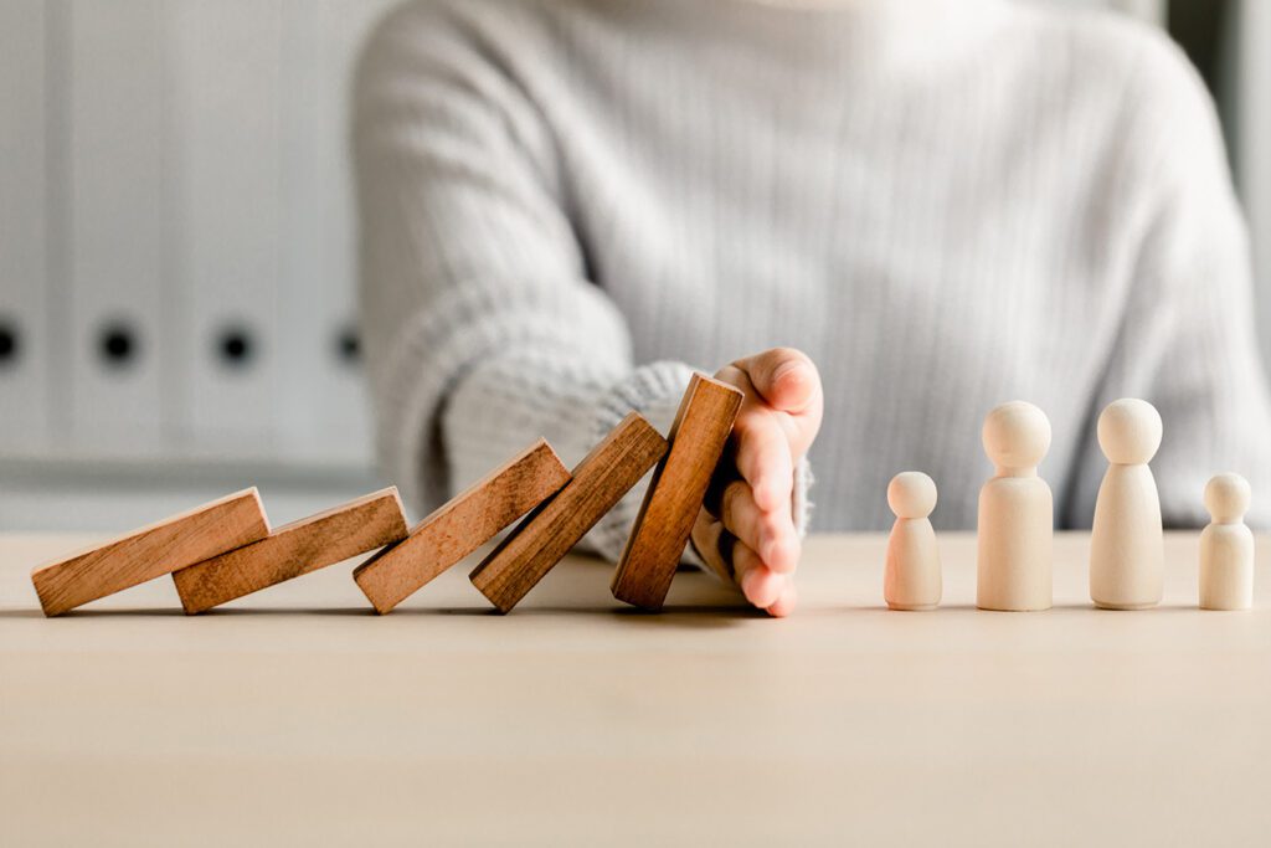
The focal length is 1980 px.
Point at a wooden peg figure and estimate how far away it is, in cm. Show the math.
Position in the image: (1128, 510)
Edge pixels: (1126, 606), (1131, 399)
Apparent span = sqrt((1131 - 1126)^2 + (606 - 399)^2) = 207 px
True span ≈ 6.5 cm
Distance from the camera = focal length * true span / apparent span = 1980 * 6.5 / 207 = 62.2 cm
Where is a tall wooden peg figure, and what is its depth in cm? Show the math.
Position in the image: (1014, 513)
Edge pixels: (1014, 610), (1017, 401)
Apparent span = sqrt((1017 - 1014)^2 + (610 - 401)^2) = 209 px
True span ≈ 6.5 cm
Distance from the camera = focal length * true span / apparent span = 1980 * 6.5 / 209 = 61.6 cm
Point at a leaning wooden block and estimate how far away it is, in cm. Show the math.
Position in the image: (150, 551)
Edge pixels: (36, 592), (262, 509)
Apparent span = sqrt((262 - 36)^2 + (592 - 509)^2) = 241 px
True span ≈ 7.3 cm
Distance from the camera = focal length * true span / apparent span = 1980 * 7.3 / 241 = 60.0 cm
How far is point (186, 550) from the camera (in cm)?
59.5
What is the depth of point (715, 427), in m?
0.57
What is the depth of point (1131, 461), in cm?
61.0
